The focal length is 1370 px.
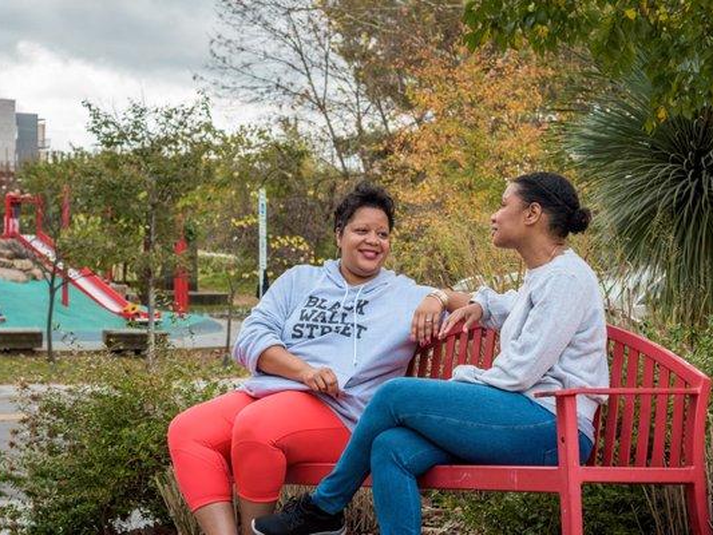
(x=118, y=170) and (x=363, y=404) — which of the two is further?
(x=118, y=170)

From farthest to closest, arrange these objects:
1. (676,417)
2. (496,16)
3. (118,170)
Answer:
1. (118,170)
2. (496,16)
3. (676,417)

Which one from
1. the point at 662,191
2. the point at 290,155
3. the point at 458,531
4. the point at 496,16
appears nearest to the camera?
the point at 458,531

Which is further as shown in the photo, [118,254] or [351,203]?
[118,254]

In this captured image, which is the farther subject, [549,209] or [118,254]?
[118,254]

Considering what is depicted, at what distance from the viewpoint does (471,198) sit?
2197cm

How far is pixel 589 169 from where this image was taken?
12.7 m

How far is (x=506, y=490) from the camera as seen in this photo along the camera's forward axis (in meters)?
4.13

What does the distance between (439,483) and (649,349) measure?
875 mm

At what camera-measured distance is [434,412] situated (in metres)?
4.15

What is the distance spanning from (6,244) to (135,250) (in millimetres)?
12921

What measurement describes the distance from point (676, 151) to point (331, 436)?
28.5ft

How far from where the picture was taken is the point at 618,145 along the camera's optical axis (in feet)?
41.2

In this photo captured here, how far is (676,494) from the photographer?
4.73m

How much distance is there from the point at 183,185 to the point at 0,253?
13697 mm

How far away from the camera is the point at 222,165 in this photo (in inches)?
1003

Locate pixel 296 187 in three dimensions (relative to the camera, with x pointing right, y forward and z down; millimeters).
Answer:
(-1278, 29101, -1689)

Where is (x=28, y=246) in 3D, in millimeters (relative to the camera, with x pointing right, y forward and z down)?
(-7781, 32506, -492)

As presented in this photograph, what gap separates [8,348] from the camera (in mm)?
22521

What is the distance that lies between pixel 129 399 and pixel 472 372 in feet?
5.52

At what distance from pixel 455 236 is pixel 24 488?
492 cm

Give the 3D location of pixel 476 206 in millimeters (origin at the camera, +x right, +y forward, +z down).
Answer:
(1906, 21733, -964)

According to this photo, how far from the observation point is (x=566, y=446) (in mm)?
4012
